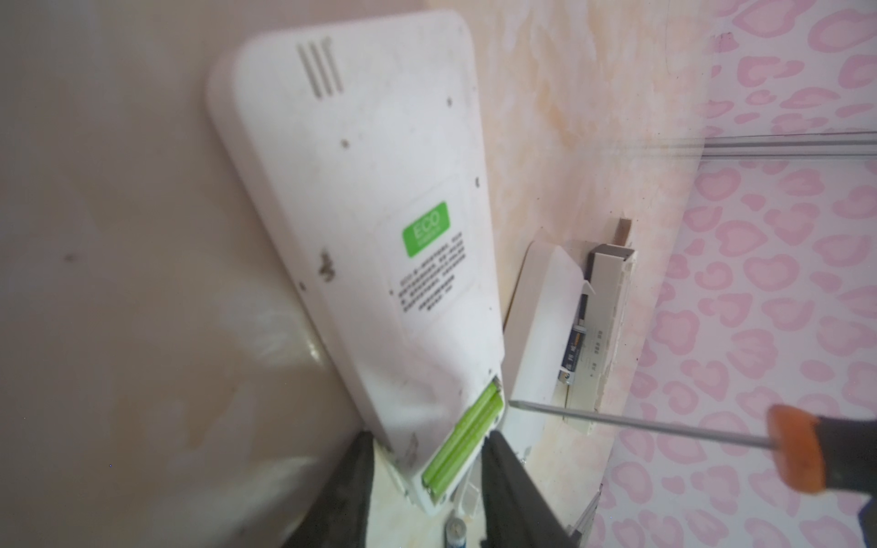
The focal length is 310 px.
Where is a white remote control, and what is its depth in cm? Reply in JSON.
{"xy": [360, 199], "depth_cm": 5.6}
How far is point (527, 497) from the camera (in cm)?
6.6
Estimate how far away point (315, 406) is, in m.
0.080
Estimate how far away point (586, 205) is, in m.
0.197
